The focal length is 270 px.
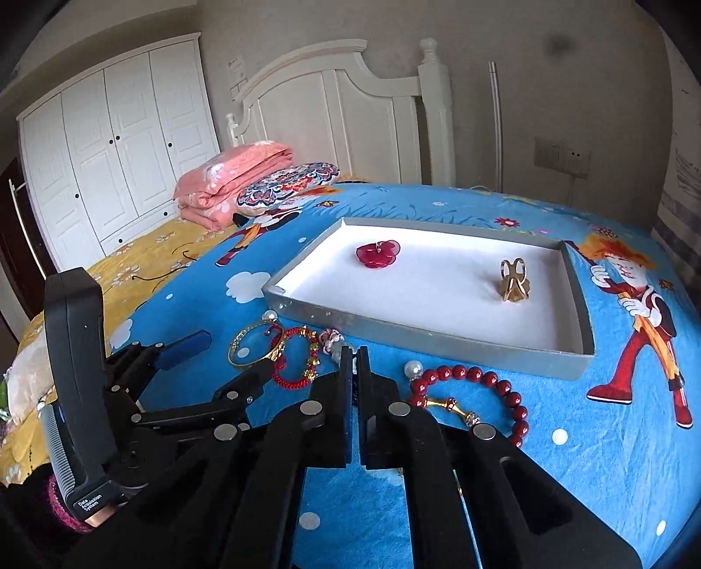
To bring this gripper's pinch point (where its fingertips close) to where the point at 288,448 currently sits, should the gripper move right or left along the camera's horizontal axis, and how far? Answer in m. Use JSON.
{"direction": "left", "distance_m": 0.018}

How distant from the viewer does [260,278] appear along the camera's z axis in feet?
1.116

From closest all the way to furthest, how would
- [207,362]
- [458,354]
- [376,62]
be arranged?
[458,354] < [207,362] < [376,62]

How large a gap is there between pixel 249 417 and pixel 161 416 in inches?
3.25

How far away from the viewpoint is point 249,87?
1.142 metres

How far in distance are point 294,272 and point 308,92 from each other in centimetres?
108.3

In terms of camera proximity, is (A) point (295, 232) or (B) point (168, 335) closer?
(B) point (168, 335)

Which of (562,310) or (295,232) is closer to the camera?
(562,310)

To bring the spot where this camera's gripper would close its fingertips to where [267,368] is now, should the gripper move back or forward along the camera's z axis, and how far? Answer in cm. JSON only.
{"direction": "forward", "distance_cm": 4.8}

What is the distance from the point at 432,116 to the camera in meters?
0.681

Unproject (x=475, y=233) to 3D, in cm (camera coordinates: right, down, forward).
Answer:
(14.7, -6.7, 29.6)

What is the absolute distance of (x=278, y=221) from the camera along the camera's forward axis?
48.7 centimetres

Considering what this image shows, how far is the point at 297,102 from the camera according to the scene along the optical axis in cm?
102.7

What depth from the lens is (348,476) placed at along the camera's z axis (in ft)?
0.452

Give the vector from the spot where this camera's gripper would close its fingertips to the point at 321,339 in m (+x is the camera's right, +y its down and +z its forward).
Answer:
(-0.028, 0.006, 0.096)

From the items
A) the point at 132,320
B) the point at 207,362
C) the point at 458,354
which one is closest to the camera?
the point at 458,354

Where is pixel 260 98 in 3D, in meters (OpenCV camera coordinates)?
(-0.513, -1.063, 1.166)

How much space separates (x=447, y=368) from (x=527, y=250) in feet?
0.636

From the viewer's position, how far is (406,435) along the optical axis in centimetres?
6.7

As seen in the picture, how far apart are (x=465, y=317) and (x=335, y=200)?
38.0 centimetres

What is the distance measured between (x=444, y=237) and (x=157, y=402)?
369 mm

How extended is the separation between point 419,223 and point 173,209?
2.210 m

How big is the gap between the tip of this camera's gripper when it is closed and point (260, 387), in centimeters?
7.9

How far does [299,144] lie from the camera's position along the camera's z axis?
46.32 inches

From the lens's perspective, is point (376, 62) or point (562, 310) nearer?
point (562, 310)

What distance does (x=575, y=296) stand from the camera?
0.609 feet

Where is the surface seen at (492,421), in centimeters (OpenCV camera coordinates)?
(9.3, 8.8, 14.7)
